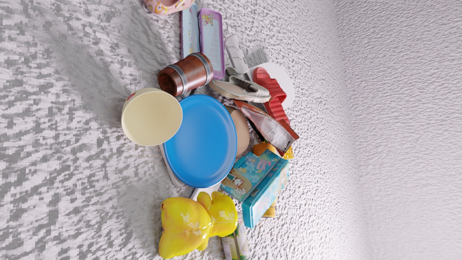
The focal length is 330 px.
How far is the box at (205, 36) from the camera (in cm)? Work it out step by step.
Edges: (210, 9), (213, 79)
True size parallel to the image plane: about 19.4 cm
Size in pixels = sqrt((213 - 210)^2 + (79 - 9)^2) = 70 px
Depth = focal length * true size / size in pixels = 330 * 19.4 / 70 = 91.5 cm
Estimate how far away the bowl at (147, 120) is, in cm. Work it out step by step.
Edges: (121, 117), (182, 117)
True size parallel to the image plane: about 12.2 cm
Size in pixels = 182 - 121 = 61 px
Depth = focal length * true size / size in pixels = 330 * 12.2 / 61 = 66.0 cm
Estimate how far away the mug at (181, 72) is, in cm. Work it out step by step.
Edges: (159, 86), (211, 63)
True size parallel to the image plane: about 13.4 cm
Size in pixels = sqrt((211 - 159)^2 + (86 - 63)^2) = 57 px
Depth = focal length * true size / size in pixels = 330 * 13.4 / 57 = 77.6 cm
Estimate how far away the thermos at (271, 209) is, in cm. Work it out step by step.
Edges: (264, 142), (265, 217)
True size parallel to the image plane: about 24.3 cm
Size in pixels = sqrt((265 - 264)^2 + (217 - 142)^2) = 75 px
Depth = focal length * true size / size in pixels = 330 * 24.3 / 75 = 106.9 cm
